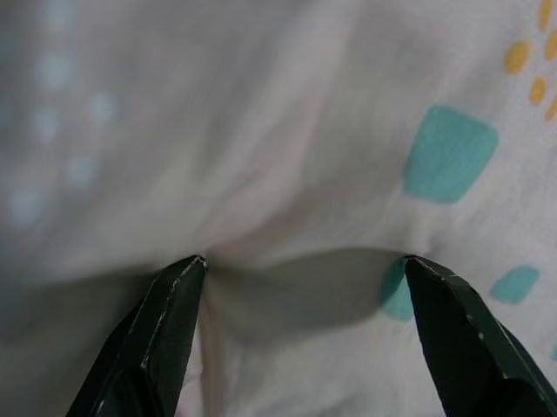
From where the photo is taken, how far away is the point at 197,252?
0.096 m

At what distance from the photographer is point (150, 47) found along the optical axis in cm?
6.9

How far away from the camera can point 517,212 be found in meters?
0.114

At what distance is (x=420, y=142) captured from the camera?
96 mm

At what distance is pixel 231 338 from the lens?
0.109m

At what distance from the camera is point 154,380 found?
69 mm

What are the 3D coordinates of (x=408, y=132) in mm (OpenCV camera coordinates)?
(34, -20, 94)

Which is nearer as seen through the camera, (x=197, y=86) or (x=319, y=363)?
(x=197, y=86)

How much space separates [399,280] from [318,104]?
6.3 centimetres

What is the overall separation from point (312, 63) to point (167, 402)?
79 mm

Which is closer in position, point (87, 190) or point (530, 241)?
point (87, 190)

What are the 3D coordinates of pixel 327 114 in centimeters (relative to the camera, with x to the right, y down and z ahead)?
(1.1, -2.3, 8.8)

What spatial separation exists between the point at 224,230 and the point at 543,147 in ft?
0.324

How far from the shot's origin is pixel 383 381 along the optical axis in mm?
120

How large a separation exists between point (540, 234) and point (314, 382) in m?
0.090

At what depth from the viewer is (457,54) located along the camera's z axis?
88 millimetres

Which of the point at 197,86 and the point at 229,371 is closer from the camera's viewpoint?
the point at 197,86

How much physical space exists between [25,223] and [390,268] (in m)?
0.096

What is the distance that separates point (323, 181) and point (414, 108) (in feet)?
0.099

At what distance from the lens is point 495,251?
0.115 m

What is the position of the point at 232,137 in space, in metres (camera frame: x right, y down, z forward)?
(-0.011, -0.015, 0.078)
